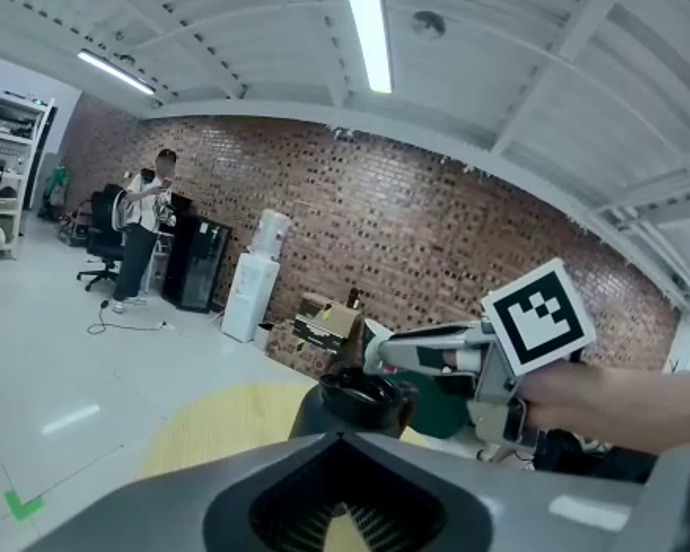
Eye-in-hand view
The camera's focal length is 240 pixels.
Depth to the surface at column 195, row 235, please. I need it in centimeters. ~227.8 cm
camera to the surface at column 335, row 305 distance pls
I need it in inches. ~79.2 in
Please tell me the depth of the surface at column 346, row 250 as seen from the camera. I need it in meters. ~2.371 m
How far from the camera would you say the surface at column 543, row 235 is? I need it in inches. ~78.3 in
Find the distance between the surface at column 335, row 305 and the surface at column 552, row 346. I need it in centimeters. ~191.2 cm
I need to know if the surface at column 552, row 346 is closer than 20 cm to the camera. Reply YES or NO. YES
